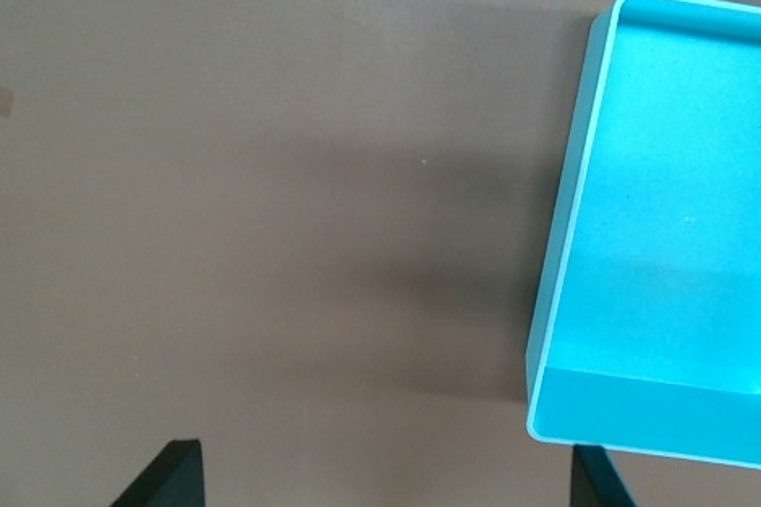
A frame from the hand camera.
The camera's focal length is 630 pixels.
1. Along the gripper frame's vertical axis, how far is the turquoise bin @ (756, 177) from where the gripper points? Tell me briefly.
6.4 centimeters up in the tool frame.
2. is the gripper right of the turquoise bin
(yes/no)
No.
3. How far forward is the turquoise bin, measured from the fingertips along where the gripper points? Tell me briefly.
34.7 centimeters from the fingertips.
